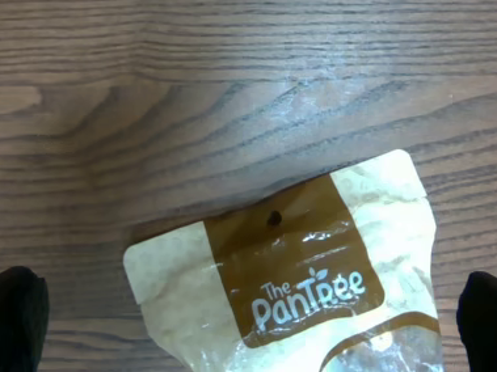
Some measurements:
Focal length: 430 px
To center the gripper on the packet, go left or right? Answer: right
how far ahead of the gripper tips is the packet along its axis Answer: 7.8 cm
